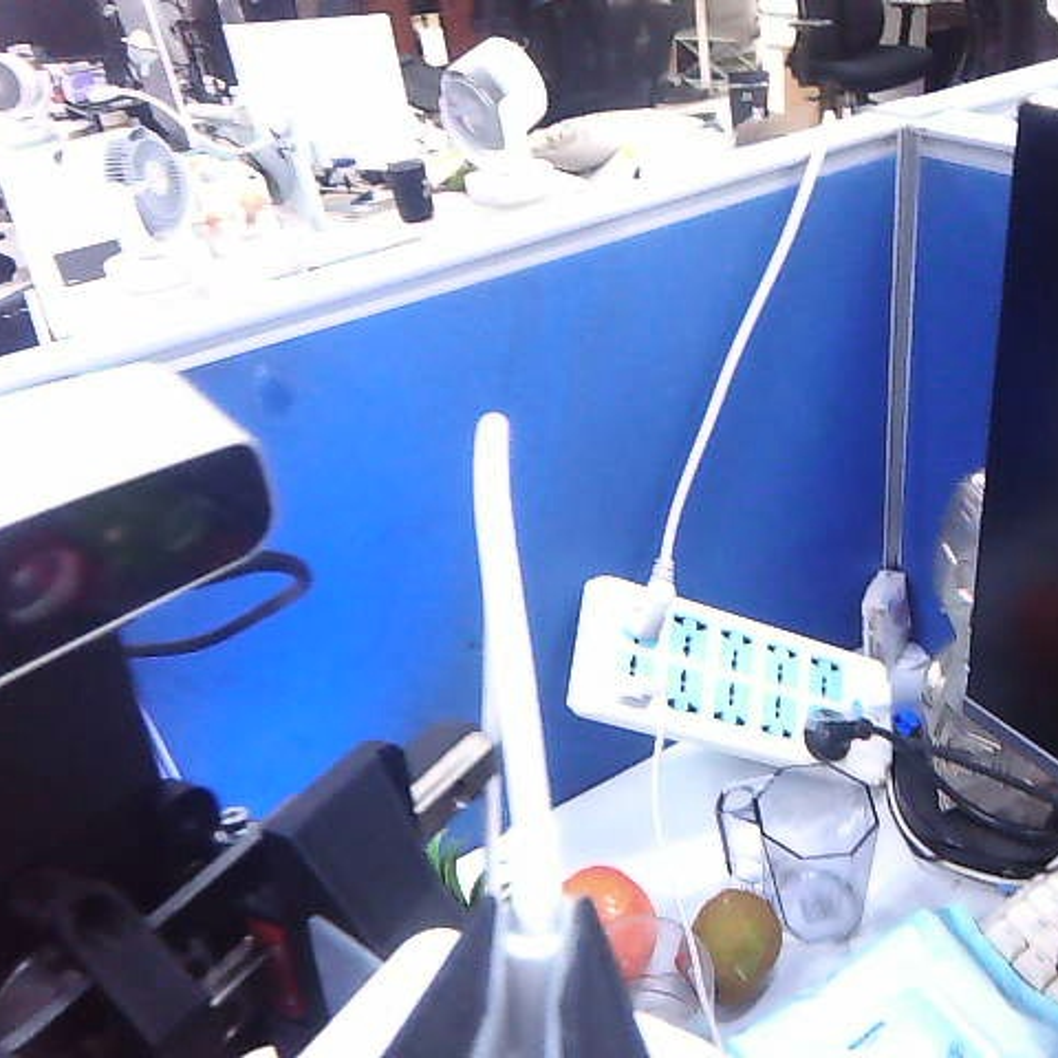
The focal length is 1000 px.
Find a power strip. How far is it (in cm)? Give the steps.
Pixel: (735, 682)
Edge pixels: (710, 746), (745, 619)
Span in the image = sqrt((745 - 710)**2 + (746 - 619)**2) = 132 px
Real span ~ 10.0 cm
Distance = focal length * real span / span in the image = 1000 * 10.0 / 132 = 75.8 cm
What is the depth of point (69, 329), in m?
1.911
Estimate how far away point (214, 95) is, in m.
2.911
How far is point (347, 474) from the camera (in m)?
0.588
